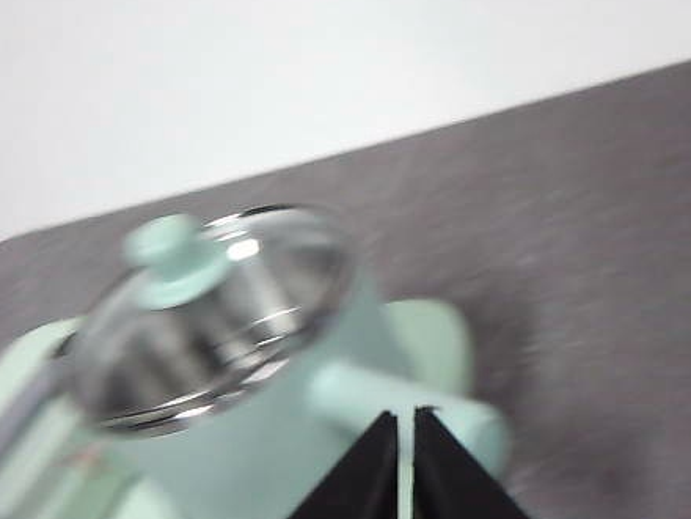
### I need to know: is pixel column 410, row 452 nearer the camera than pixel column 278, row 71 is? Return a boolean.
true

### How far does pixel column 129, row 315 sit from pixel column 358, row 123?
The distance is about 47.5cm.

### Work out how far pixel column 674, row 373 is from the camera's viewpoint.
That's 37.5cm.

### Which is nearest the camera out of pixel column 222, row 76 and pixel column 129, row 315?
Pixel column 129, row 315 is closer.

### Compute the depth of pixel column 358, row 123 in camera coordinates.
Pixel column 358, row 123 sits about 81.1cm away.

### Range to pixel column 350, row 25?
Depth: 74.5cm.

